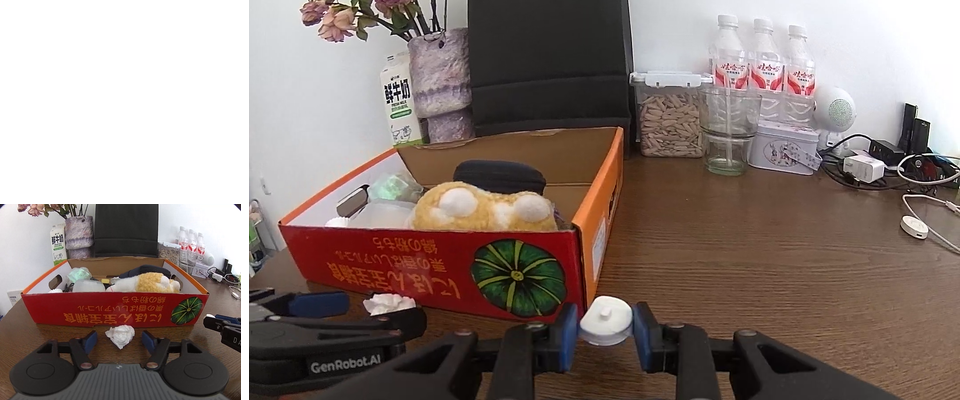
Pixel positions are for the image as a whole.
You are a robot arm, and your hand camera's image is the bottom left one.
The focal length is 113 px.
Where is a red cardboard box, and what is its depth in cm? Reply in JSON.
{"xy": [105, 309], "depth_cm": 15.1}
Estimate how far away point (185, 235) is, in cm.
39.6
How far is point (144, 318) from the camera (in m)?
0.162
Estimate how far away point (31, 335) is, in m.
0.155
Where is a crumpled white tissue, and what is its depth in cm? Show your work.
Location: (120, 336)
Edge pixels: (115, 326), (129, 341)
Apparent size = √((129 − 115)² + (341 − 326)²) = 21 px
Physical size ≈ 2.8 cm
Distance from the camera = focal length × physical size ÷ apparent size = 113 × 2.8 ÷ 21 = 15.1 cm
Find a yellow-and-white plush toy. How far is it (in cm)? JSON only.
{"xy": [150, 284], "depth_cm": 14.6}
